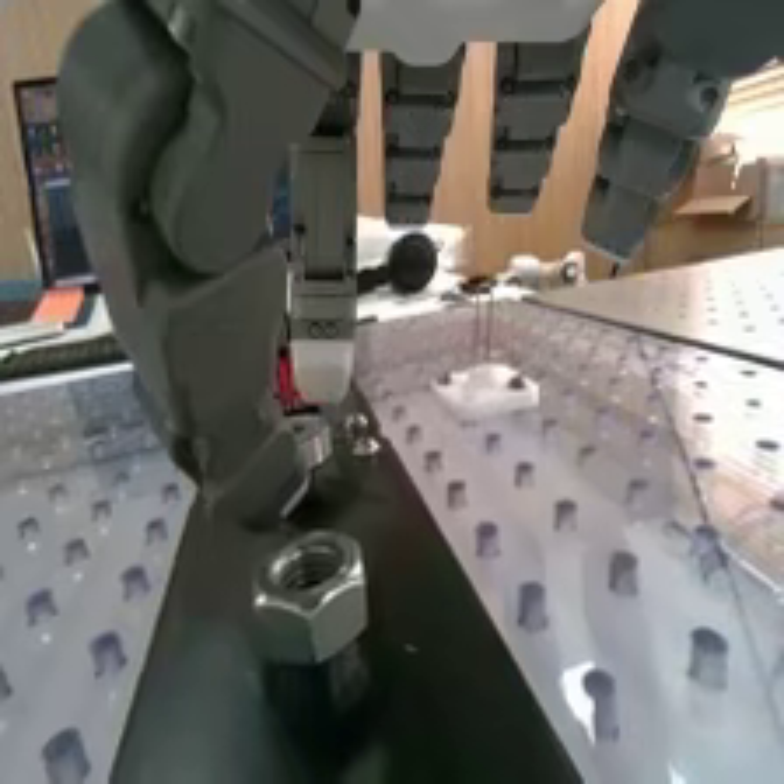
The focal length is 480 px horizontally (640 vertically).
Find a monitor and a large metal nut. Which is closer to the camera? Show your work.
Monitor: at (61, 250), depth ≈ 94.1 cm
Large metal nut: at (309, 596), depth ≈ 7.6 cm
Depths: 7.6 < 94.1
Closer: large metal nut
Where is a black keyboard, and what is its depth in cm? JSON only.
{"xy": [96, 351], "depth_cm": 80.7}
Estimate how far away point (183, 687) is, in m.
0.087
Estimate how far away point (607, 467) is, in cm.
15.6
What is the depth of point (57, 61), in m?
2.241
